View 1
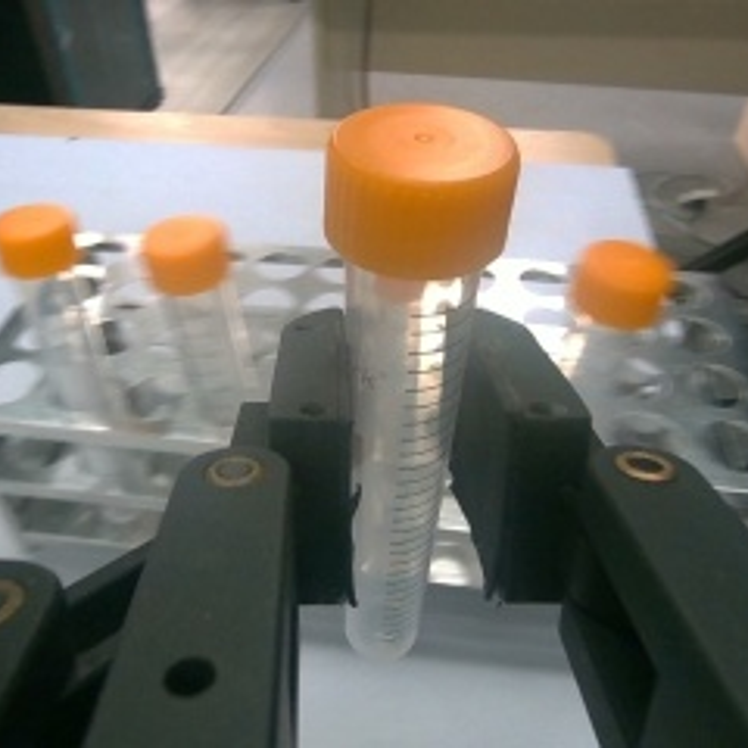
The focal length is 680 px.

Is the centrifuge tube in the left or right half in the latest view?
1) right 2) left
2
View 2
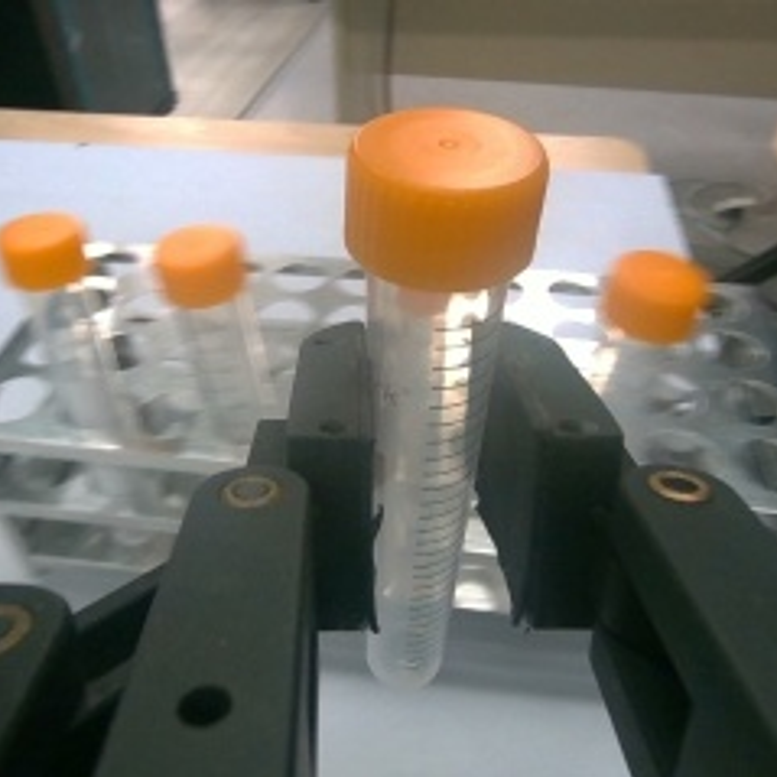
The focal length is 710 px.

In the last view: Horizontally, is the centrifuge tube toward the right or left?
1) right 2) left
2
